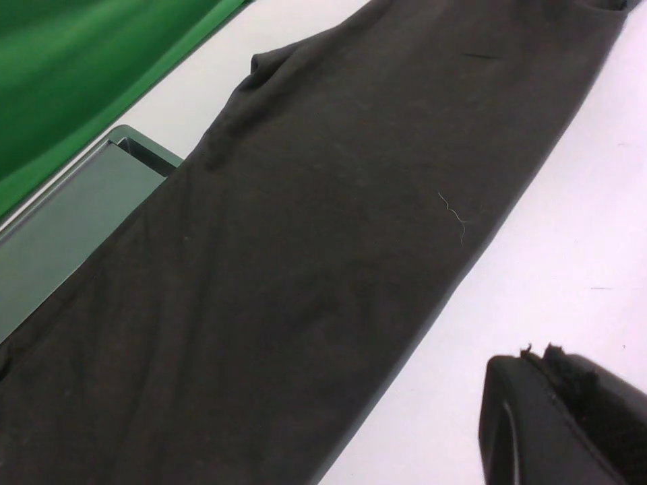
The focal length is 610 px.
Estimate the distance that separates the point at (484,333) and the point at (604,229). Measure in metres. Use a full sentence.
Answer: The actual distance between the point at (484,333) and the point at (604,229) is close to 0.104 metres.
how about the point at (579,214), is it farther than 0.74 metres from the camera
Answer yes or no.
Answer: no
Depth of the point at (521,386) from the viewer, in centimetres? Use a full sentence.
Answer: Seen from the camera, the point at (521,386) lies at a depth of 10.3 centimetres.
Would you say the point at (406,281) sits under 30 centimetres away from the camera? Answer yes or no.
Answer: no
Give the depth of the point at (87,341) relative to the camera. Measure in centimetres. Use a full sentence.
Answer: The point at (87,341) has a depth from the camera of 43.0 centimetres.
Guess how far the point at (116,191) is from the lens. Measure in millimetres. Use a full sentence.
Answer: In this image, the depth of the point at (116,191) is roughly 504 millimetres.
